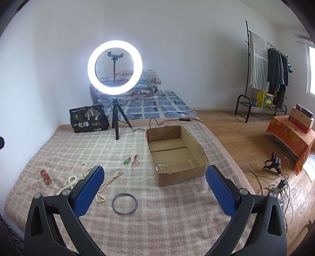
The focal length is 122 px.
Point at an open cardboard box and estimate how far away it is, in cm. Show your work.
Pixel: (177, 153)
Endpoints: (152, 158), (202, 146)
Apparent size = sqrt((202 - 152)^2 + (158 - 146)^2) = 51 px
True size ≈ 18.6 cm
Depth = focal length * true size / apparent size = 122 * 18.6 / 51 = 44.5 cm
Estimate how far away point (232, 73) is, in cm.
156.5
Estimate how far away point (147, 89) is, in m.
1.252
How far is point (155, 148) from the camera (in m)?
0.490
